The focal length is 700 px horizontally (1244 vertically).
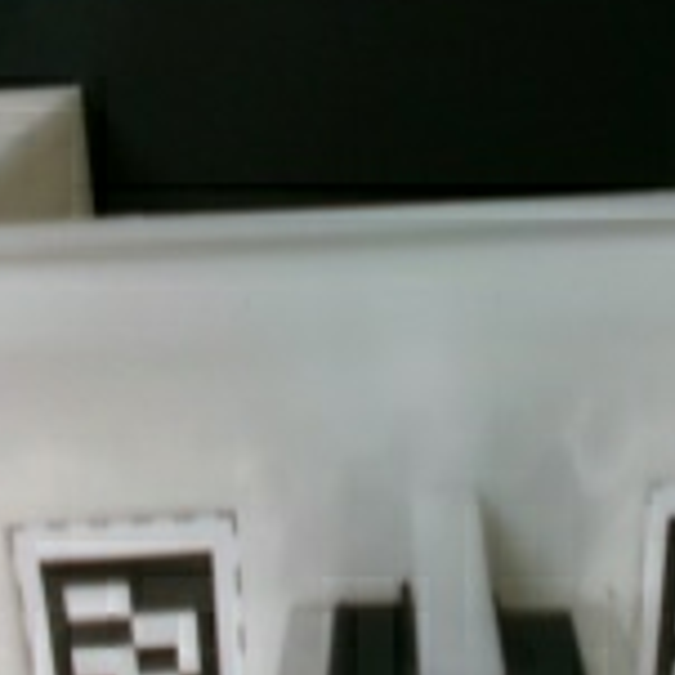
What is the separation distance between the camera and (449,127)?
13.2 cm

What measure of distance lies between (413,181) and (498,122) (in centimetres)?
1.7

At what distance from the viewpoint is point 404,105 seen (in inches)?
5.19

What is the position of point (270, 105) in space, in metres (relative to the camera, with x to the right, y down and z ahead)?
(-0.013, -0.025, 0.134)

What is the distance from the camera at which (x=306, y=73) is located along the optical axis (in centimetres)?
13.2

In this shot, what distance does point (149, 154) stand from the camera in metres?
0.137

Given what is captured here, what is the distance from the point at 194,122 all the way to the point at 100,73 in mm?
18

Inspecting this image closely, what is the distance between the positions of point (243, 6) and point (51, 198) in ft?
0.128

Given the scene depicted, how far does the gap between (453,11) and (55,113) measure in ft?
0.234

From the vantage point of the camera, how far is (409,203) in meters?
0.136

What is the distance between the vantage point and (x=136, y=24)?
0.434 ft

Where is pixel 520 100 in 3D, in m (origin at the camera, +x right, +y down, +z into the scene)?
(0.035, -0.025, 0.130)

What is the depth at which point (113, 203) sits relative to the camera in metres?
0.140

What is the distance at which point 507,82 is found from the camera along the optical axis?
13.0 centimetres

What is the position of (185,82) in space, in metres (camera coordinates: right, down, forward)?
(-0.028, -0.027, 0.134)

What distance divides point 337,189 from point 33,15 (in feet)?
0.190

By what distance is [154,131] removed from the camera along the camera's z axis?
136mm
